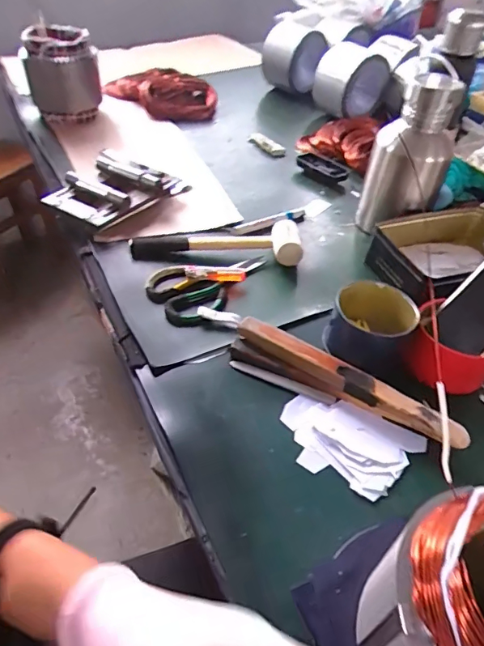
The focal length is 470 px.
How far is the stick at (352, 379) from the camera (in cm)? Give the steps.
Opposite edges: (238, 329), (468, 445)
True size ≈ 29.7 cm
Apparent size = √((468 − 238)² + (445 − 329)²) = 258 px
Depth = focal length × true size ÷ apparent size = 470 × 29.7 ÷ 258 = 54.1 cm
